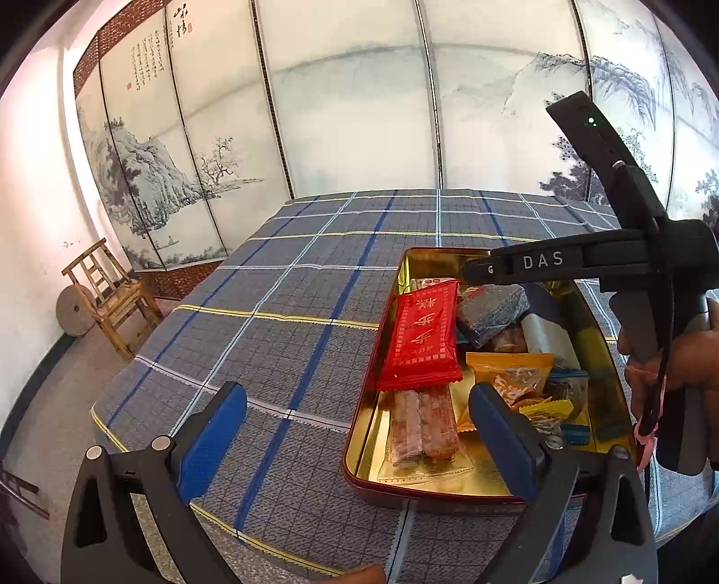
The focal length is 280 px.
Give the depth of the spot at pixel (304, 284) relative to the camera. The depth is 35.5 cm.
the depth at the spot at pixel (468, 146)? It's roughly 65.2 cm from the lens.
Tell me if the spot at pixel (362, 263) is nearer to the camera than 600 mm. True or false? True.
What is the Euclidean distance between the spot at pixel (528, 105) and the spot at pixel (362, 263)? Straight line: 70.0 cm.
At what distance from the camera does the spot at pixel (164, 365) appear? Roughly 26.4 cm.
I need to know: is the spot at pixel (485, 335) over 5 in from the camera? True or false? True.
